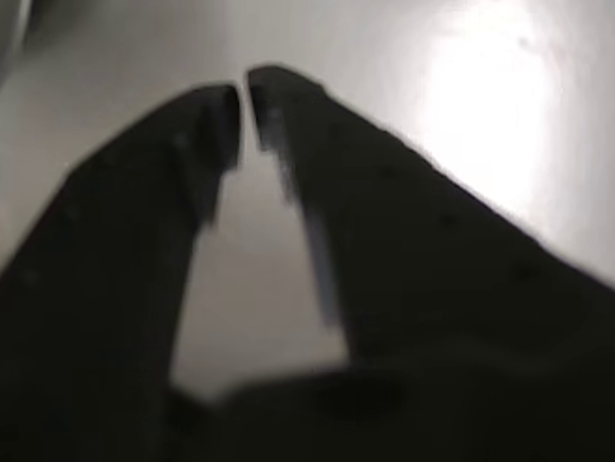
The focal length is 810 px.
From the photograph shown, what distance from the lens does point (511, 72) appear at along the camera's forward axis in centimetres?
13.9

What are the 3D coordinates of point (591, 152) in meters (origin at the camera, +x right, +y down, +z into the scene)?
(0.052, -0.014, 0.141)

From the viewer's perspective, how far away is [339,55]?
15.5 centimetres

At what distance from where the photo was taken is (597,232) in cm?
15.3

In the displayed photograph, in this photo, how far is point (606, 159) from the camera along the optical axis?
0.462 feet

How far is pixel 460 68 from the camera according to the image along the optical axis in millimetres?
143

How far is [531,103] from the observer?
141 mm

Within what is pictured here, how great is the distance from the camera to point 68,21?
18.7 centimetres

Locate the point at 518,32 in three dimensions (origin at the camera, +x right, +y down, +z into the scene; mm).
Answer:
(37, -34, 132)

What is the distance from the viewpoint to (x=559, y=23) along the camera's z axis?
0.13 metres

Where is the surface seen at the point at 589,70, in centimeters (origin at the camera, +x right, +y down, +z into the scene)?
(4.9, -2.7, 13.0)

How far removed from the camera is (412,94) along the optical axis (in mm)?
153
